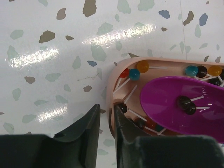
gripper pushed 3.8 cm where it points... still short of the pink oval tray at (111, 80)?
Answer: No.
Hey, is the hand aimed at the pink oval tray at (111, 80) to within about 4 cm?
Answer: Yes.
